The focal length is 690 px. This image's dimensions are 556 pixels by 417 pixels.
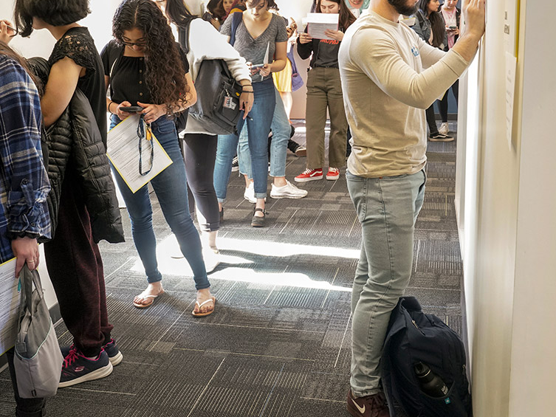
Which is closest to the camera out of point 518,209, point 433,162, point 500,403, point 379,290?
point 518,209

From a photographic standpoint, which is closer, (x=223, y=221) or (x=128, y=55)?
(x=128, y=55)

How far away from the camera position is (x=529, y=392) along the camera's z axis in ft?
4.02

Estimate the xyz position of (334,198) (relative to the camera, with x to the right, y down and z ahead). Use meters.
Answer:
(0.41, -0.07, 5.04)

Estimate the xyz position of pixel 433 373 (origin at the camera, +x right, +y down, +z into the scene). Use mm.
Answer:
(489, 521, 2211)

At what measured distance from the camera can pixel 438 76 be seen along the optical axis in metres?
1.79

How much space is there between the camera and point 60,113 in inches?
87.5

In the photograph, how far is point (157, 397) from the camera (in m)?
2.50

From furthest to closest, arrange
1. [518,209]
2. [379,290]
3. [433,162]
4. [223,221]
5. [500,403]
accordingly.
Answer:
[433,162] → [223,221] → [379,290] → [500,403] → [518,209]

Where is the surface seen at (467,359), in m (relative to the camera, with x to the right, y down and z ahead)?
(0.71, 0.56, 2.63)

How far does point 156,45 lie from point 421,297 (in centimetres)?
163

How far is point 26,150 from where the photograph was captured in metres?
1.85

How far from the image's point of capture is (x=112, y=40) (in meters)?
2.91

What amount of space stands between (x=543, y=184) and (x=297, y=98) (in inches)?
298

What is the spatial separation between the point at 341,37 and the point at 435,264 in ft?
6.04

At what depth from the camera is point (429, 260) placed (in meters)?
3.71

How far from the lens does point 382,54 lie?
1.92m

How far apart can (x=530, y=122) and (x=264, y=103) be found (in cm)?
330

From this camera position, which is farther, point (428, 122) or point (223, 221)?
point (428, 122)

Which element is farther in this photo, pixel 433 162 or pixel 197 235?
pixel 433 162

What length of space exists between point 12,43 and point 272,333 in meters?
1.57

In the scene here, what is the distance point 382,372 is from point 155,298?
143 cm

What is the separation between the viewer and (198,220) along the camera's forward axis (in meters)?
3.92
